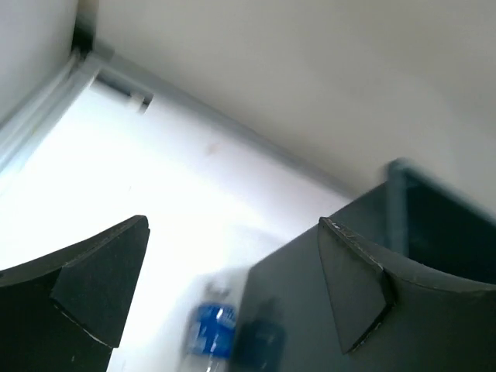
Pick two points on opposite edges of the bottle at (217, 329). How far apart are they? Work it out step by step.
True size ~ 6.2 cm
Endpoints: (192, 323), (234, 333)
Apparent size = sqrt((234 - 192)**2 + (333 - 323)**2) = 43 px
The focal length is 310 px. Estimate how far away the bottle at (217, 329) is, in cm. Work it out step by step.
Distance from the camera = focal length * true size / apparent size = 310 * 6.2 / 43 = 44.7 cm
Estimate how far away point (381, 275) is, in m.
0.082
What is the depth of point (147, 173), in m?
0.536
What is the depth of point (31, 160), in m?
0.459
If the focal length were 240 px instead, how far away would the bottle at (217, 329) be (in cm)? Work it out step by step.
Distance from the camera = focal length * true size / apparent size = 240 * 6.2 / 43 = 34.6 cm
